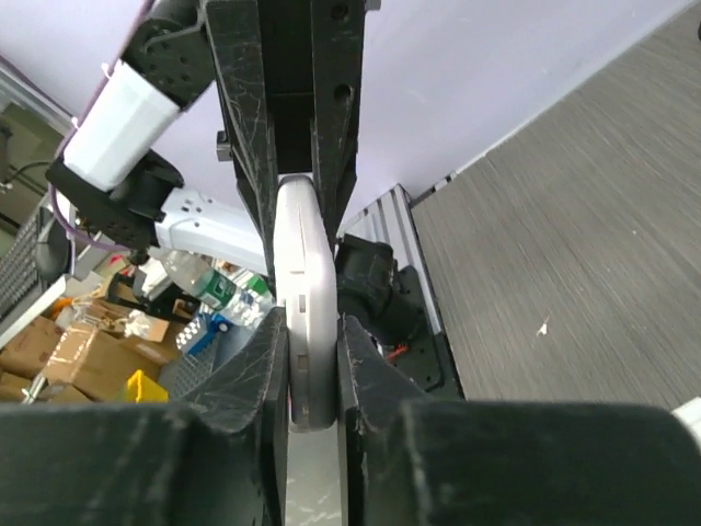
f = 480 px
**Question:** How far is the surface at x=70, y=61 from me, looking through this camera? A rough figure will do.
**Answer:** 25 in

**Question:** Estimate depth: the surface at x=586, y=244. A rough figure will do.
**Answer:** 20 in

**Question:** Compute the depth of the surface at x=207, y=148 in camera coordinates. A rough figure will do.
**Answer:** 29 in

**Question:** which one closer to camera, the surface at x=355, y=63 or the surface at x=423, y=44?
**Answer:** The surface at x=355, y=63

